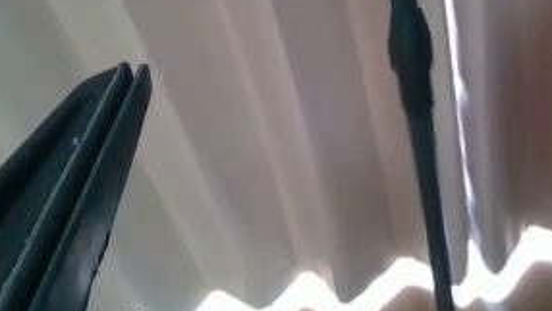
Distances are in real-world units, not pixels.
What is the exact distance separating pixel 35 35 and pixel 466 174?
64.0cm

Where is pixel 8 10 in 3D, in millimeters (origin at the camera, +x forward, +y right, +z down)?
(672, -280, -154)

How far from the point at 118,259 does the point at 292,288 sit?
0.293 meters

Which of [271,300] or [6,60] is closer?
[6,60]

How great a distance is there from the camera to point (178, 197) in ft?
2.953

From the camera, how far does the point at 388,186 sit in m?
0.912

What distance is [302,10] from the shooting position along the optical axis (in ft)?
2.251

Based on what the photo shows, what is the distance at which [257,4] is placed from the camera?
678 millimetres

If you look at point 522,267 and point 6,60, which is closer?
point 6,60

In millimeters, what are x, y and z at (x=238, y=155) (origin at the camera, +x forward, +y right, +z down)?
(845, -47, -2)

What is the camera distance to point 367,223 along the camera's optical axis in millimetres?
969

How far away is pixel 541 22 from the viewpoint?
2.487 ft

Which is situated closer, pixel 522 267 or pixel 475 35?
pixel 475 35

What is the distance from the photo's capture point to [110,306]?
1.092 metres

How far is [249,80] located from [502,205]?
1.738ft

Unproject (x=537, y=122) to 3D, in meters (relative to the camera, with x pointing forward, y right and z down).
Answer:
(0.891, 0.387, -0.048)

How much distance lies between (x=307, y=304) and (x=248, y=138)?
1.356 feet

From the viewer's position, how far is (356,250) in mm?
1017

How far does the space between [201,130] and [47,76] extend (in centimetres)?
19.3

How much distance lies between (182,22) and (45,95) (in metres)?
0.195

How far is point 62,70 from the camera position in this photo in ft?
2.393
